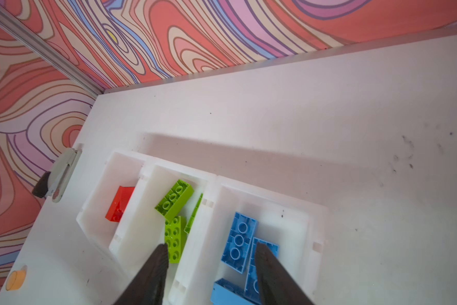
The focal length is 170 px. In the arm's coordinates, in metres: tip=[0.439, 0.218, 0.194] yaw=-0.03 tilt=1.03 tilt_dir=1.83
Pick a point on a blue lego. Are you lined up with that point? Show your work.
Blue lego: at (236, 251)
Going straight down, the gripper lands at: (263, 253)
Gap right in the picture ~ -0.030 m
Gap up in the picture ~ 0.003 m
Picture right, in the arm's axes = (cos(yaw), sin(yaw)) = (cos(-0.03), sin(-0.03)) = (1.000, -0.030)
Picture up, in the arm's axes = (-sin(yaw), cos(yaw)) = (0.030, 1.000)
Move = gap right * picture right + gap up * picture up = -0.030 * (1.000, -0.030) + 0.003 * (0.030, 1.000) = (-0.030, 0.004) m
New position = tip + move = (0.439, 0.218) + (-0.030, 0.004) = (0.409, 0.222) m
Length of the move = sqrt((-0.030)**2 + 0.004**2) = 0.030 m
Lined up (within 0.02 m)? 0.030 >= 0.02, so no
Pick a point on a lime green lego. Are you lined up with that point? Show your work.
Lime green lego: at (174, 201)
Going straight down, the gripper lands at: (263, 253)
Gap right in the picture ~ -0.127 m
Gap up in the picture ~ 0.074 m
Picture right, in the arm's axes = (cos(yaw), sin(yaw)) = (cos(-0.03), sin(-0.03)) = (1.000, -0.030)
Picture up, in the arm's axes = (-sin(yaw), cos(yaw)) = (0.030, 1.000)
Move = gap right * picture right + gap up * picture up = -0.127 * (1.000, -0.030) + 0.074 * (0.030, 1.000) = (-0.125, 0.078) m
New position = tip + move = (0.439, 0.218) + (-0.125, 0.078) = (0.314, 0.296) m
Length of the move = sqrt((-0.125)**2 + 0.078**2) = 0.147 m
Lined up (within 0.02 m)? 0.147 >= 0.02, so no
